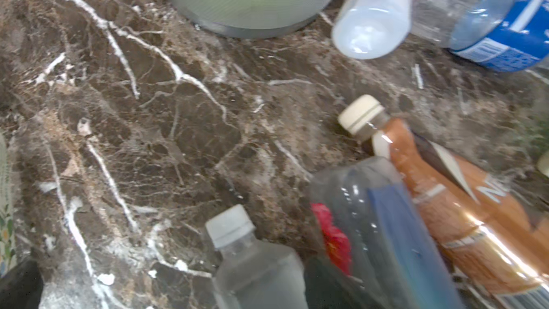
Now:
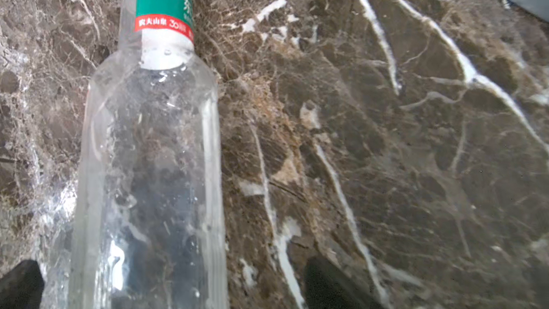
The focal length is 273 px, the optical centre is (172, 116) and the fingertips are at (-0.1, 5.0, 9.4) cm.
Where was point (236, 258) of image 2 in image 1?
[40, 235]
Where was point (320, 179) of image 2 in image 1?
[92, 166]
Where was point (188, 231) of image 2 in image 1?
out of view
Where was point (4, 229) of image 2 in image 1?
out of view
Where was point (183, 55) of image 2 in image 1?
out of view
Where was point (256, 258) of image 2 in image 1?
[54, 230]
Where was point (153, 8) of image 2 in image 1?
out of view
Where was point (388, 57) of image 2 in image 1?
[131, 77]
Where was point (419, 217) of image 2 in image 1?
[153, 170]
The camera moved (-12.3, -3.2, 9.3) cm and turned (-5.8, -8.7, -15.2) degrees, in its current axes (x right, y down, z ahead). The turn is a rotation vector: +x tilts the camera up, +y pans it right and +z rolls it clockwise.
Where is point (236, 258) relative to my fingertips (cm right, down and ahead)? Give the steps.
Same point in image 1: (40, 235)
Lens distortion: small
Without the rotation = (40, 235) rotated by (5.8, 8.7, 15.2) degrees = (71, 168)
Disparity in x = 71 - 236 = -165 px
Pixels from centre = 71 - 172 = -101 px
Depth = (focal length · move right - pixels from centre · move ahead) / disparity = (273 · (-12.3) - (-101) · 9.3) / (-165) = (-3357.9 - (-939.3)) / (-165) = -2418.6 / (-165) = 14.7 cm
Right of the camera ≈ 3.4 cm
Down from the camera ≈ 7.2 cm
From the fingertips = (right, down, depth) - fingertips = (3.4, 7.2, 14.7) - (-0.1, 5.0, 9.4) = (3.5, 2.2, 5.3) cm
Would closing now pinch that exact spot? no
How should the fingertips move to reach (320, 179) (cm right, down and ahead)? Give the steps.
Same point in image 1: (92, 166)
Lens distortion: small
Without the rotation = (92, 166) rotated by (5.8, 8.7, 15.2) degrees = (129, 121)
Disparity in x = 129 - 320 = -191 px
Pixels from centre = 129 - 172 = -43 px
Depth = (focal length · move right - pixels from centre · move ahead) / disparity = (273 · (-12.3) - (-43) · 9.3) / (-191) = (-3357.9 - (-399.9)) / (-191) = -2958 / (-191) = 15.5 cm
Right of the camera ≈ 8.4 cm
Down from the camera ≈ 3.4 cm
From the fingertips = (right, down, depth) - fingertips = (8.4, 3.4, 15.5) - (-0.1, 5.0, 9.4) = (8.5, -1.6, 6.1) cm
Would closing now pinch that exact spot? no
